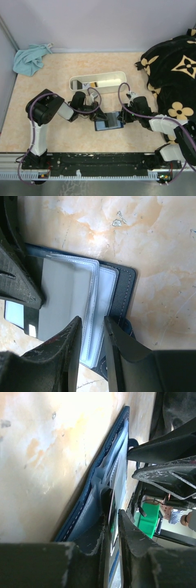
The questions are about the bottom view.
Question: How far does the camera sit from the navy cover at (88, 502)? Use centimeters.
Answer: Close to 11.1 cm.

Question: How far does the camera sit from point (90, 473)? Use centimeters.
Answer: Close to 11.6 cm.

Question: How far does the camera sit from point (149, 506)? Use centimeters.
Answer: Close to 89.0 cm.

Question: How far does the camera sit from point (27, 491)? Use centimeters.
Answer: Close to 6.7 cm.

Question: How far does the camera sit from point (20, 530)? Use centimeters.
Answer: Close to 6.9 cm.

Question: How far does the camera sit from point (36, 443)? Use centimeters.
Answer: Close to 6.5 cm.

